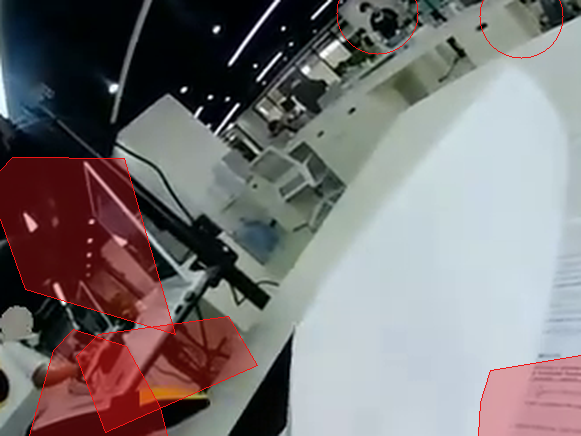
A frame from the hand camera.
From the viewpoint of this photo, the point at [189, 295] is 19.6 inches away.
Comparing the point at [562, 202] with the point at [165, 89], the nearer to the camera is the point at [562, 202].
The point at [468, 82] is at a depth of 31.2 inches.
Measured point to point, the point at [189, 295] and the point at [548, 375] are 17.5 inches apart.
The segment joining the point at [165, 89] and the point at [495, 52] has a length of 174.8 inches.
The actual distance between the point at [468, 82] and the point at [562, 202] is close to 25.6 inches.
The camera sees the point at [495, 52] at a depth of 71.2 inches.
